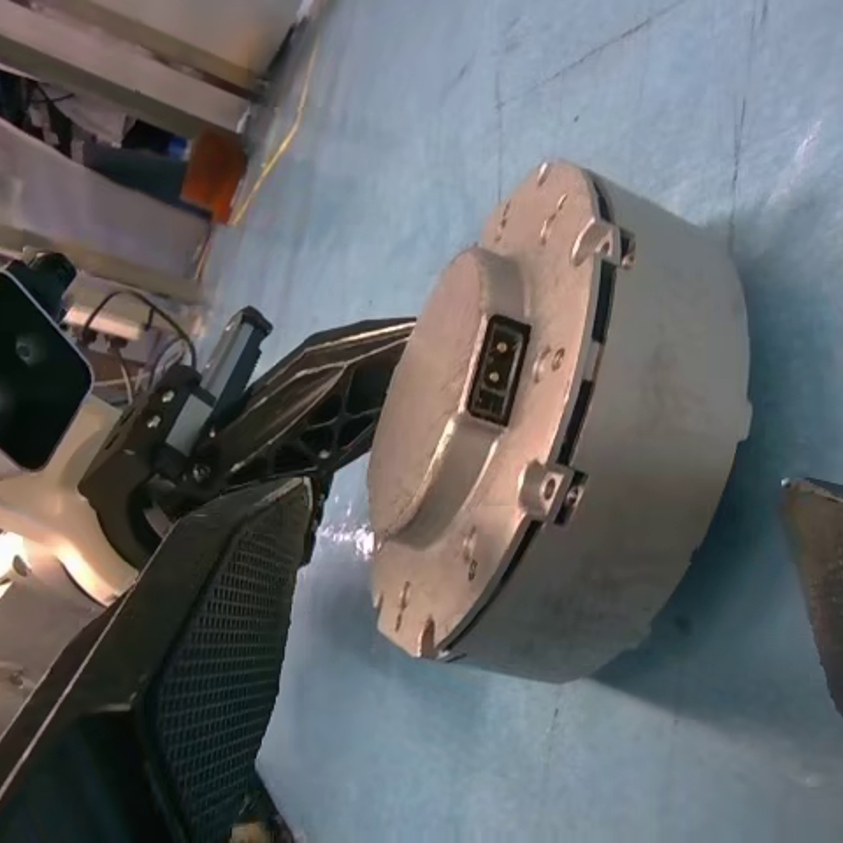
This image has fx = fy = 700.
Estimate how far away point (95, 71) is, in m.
0.924
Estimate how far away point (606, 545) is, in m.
0.095
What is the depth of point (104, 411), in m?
0.203
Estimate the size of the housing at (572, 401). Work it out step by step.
True size: about 7.8 cm
Edge pixels: (452, 661), (662, 209)
Apparent size = sqrt((662 - 452)^2 + (661 - 209)^2) = 498 px
